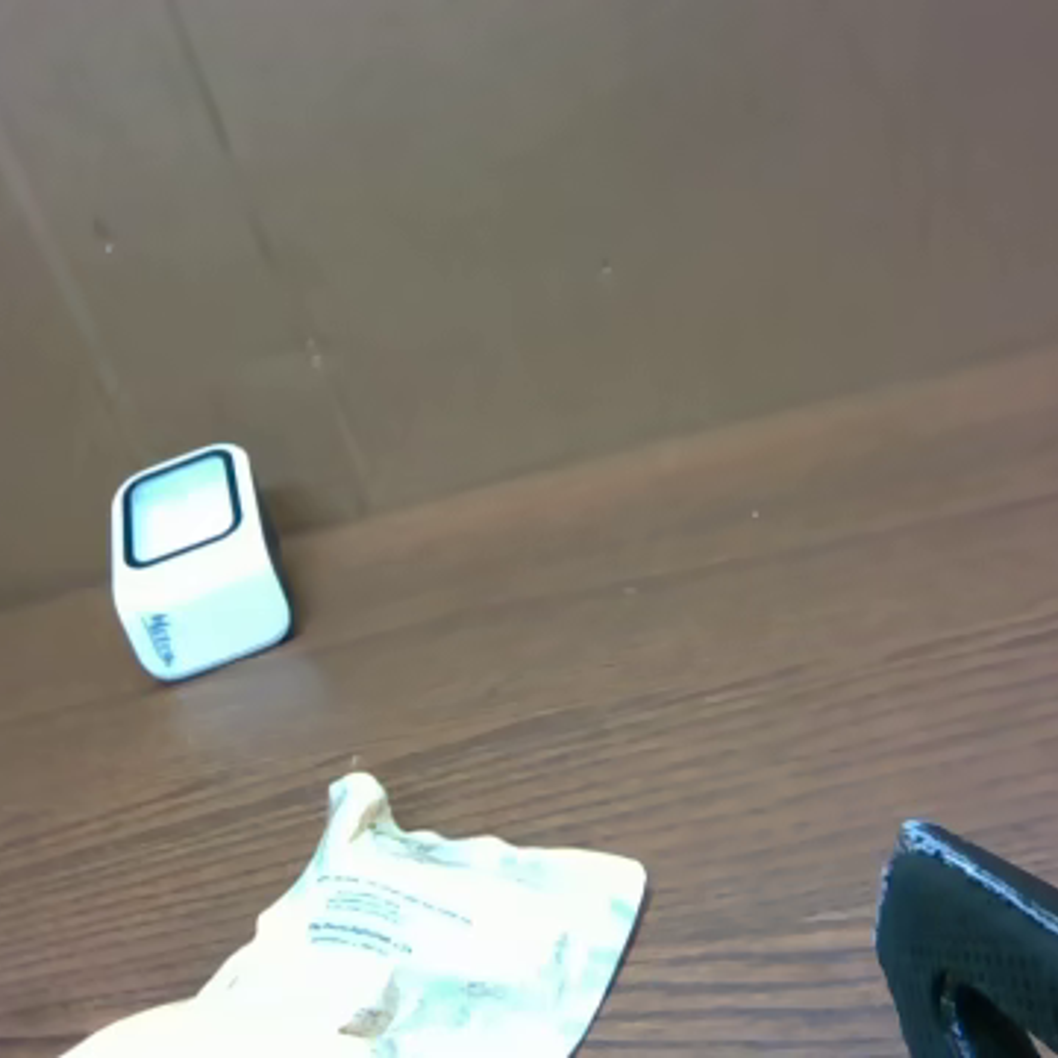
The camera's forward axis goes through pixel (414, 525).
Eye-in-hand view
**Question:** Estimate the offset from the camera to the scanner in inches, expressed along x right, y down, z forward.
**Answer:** (-4.7, 0.8, 20.6)

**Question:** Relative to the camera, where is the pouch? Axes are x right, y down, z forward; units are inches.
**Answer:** (0.1, 4.9, 11.5)

